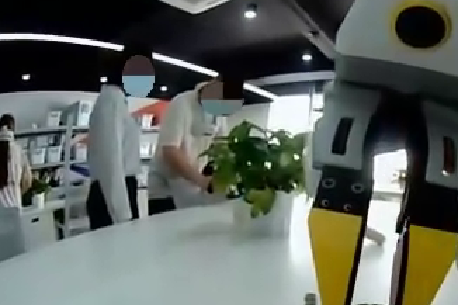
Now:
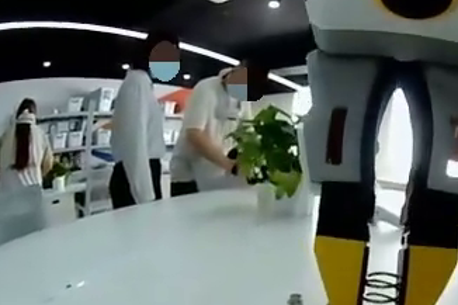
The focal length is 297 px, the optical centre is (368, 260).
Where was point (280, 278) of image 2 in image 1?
[257, 303]
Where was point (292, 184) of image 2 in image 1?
[267, 202]
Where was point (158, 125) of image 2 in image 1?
[133, 142]
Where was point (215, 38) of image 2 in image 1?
[191, 49]
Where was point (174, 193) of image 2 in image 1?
[152, 210]
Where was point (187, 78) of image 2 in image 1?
[164, 89]
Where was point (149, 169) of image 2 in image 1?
[125, 187]
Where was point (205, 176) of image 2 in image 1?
[182, 192]
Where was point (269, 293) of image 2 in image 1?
out of view
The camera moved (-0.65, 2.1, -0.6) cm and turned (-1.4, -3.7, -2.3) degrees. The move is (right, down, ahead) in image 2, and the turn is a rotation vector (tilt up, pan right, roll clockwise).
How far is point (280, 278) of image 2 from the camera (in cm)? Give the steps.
Same point in image 1: (257, 303)
Lens distortion: too large to triangulate
Depth ~ 42.5 cm
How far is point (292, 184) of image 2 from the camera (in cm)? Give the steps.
Same point in image 1: (267, 202)
Lens distortion: too large to triangulate
Depth ~ 77.8 cm
